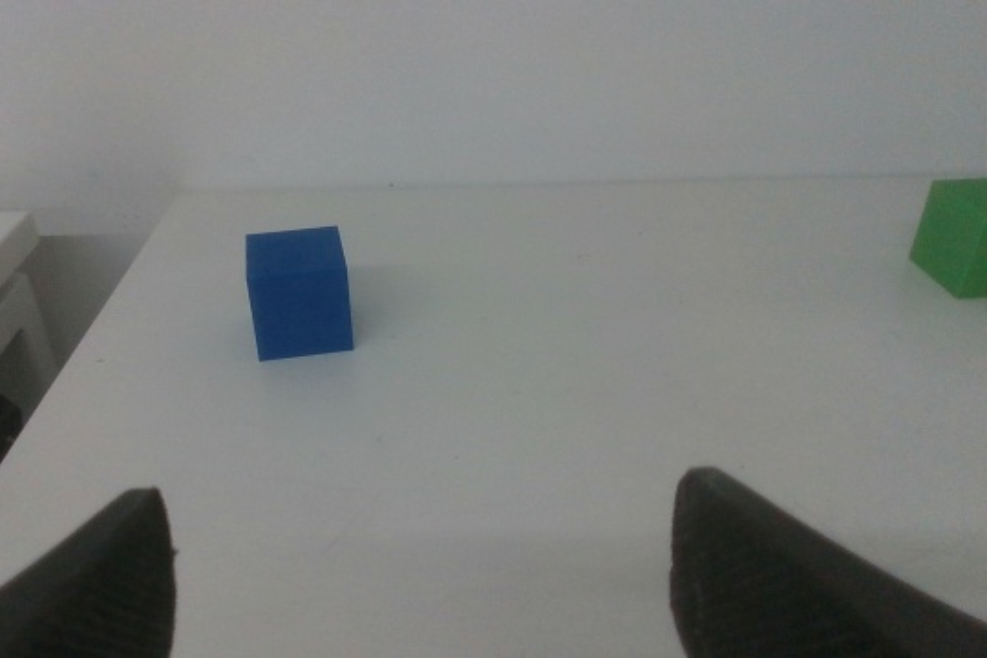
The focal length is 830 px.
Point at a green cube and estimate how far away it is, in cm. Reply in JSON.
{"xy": [955, 240], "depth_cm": 47.4}
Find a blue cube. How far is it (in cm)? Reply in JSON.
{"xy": [302, 289], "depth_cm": 42.8}
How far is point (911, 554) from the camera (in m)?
0.313
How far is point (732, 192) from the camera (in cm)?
61.8
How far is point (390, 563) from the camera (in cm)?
32.4
